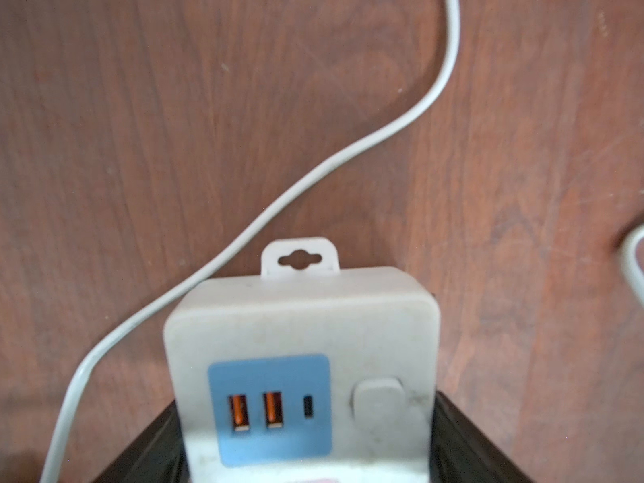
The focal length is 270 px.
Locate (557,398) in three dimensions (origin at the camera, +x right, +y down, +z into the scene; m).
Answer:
(0.103, 0.064, 0.120)

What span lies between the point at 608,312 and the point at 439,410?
0.286 ft

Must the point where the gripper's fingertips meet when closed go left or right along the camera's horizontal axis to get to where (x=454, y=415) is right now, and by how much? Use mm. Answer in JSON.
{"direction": "right", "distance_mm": 42}

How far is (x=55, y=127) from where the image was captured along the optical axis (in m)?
0.08

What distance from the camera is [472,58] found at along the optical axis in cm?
8.7

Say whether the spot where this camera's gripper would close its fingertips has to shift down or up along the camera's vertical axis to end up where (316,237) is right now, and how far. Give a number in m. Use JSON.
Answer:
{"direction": "up", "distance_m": 0.052}

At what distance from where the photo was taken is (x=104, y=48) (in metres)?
0.08

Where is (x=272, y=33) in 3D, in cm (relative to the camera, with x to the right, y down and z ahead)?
(-1.5, -5.9, 8.1)

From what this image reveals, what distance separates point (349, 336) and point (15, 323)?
0.12 metres

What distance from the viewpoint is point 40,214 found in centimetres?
8.7

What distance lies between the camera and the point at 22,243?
8.9 cm

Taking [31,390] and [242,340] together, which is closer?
[242,340]

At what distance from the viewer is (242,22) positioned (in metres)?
0.08

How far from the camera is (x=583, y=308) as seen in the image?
0.365 feet

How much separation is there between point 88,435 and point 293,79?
15.0cm

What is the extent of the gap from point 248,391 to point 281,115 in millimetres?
79

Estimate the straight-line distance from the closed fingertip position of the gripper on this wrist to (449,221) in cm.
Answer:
7.5

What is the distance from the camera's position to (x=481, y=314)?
0.11 m

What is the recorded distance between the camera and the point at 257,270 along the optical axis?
96 mm

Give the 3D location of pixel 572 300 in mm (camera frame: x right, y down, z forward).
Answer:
(99, 22, 110)

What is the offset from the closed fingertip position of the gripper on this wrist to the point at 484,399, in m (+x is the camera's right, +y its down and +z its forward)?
(0.072, 0.013, 0.023)

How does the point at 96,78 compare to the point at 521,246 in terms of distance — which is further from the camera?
the point at 521,246

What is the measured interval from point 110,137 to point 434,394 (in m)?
0.12

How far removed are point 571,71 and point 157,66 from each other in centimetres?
13.1
